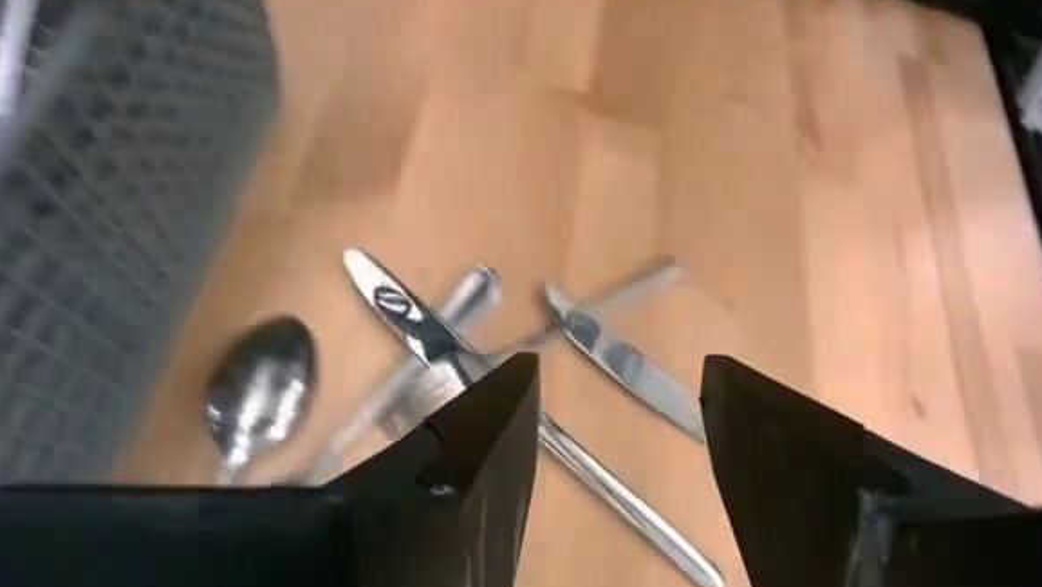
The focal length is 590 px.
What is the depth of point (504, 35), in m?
0.358
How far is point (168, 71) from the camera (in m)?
0.207
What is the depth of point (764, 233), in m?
0.341
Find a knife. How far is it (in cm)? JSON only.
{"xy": [614, 354], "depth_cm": 28.7}
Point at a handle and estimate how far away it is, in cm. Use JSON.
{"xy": [558, 443], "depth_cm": 26.4}
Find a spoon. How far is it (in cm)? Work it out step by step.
Location: (262, 385)
Opposite edges: (220, 364), (289, 433)
Size in pixels = √((289 - 220)² + (433 - 364)²) = 98 px
Real size ≈ 4.0 cm
Depth = focal length × real size / size in pixels = 590 × 4.0 / 98 = 24.1 cm
